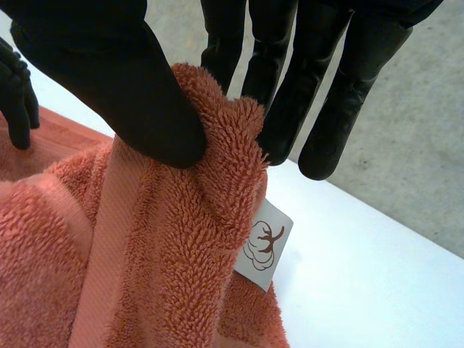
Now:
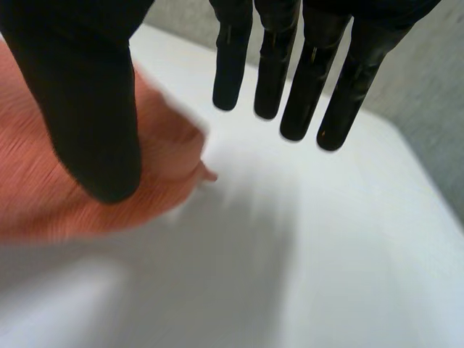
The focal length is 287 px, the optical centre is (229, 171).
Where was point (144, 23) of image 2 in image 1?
[289, 159]
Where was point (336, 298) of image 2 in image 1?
out of view
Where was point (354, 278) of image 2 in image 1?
out of view
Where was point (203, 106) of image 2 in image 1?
[379, 285]
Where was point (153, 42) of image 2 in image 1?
[304, 185]
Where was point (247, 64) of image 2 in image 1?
[388, 217]
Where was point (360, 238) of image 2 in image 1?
out of view
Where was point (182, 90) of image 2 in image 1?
[351, 259]
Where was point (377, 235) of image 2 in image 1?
out of view
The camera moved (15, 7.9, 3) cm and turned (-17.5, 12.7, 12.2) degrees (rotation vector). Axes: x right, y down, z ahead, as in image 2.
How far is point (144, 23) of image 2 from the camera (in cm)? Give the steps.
Same point in image 1: (289, 159)
Lens distortion: small
With the camera's turn undone = (289, 159) rotated by (17.5, -12.7, -12.2) degrees = (213, 62)
Disparity in x = 213 − 144 = 69 px
Pixels from centre = 213 − 229 = -16 px
Depth = (focal length × move right − pixels from centre × move ahead) ÷ disparity = (287 × 15 − (-16) × 3) ÷ 69 = (4305 − (-48)) ÷ 69 = 4353 ÷ 69 = 63.1 cm
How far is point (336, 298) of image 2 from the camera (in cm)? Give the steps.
Same point in image 1: out of view, so can't triangulate
Depth by eye ≈ 19.2 cm
